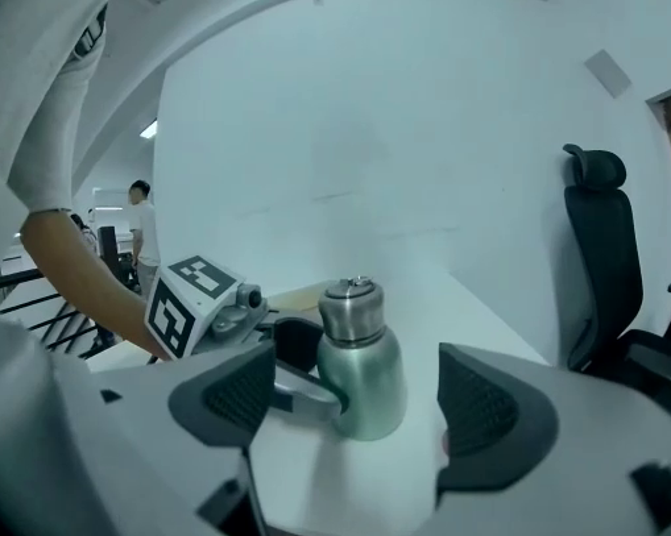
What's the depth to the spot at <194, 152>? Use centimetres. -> 76.3 centimetres
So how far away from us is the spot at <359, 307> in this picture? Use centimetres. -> 13.9 centimetres
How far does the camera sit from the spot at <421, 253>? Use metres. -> 0.601 metres
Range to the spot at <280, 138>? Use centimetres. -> 64.4 centimetres
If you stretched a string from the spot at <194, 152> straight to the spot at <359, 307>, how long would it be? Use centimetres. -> 109.7 centimetres
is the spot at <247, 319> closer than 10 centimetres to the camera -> no
